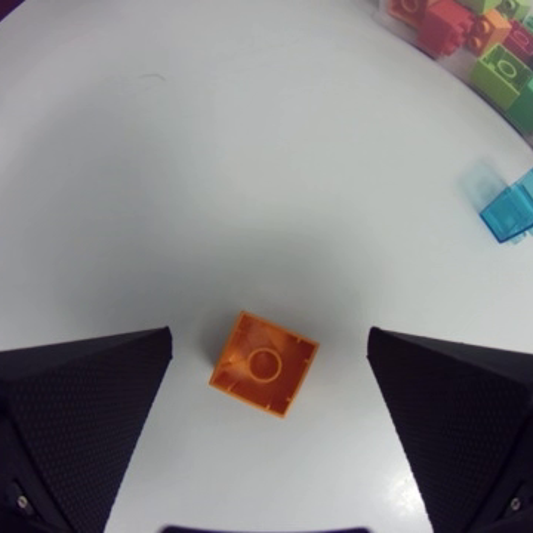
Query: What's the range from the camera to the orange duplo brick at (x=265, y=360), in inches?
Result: about 4.8 in
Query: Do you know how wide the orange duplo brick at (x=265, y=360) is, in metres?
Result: about 0.031 m
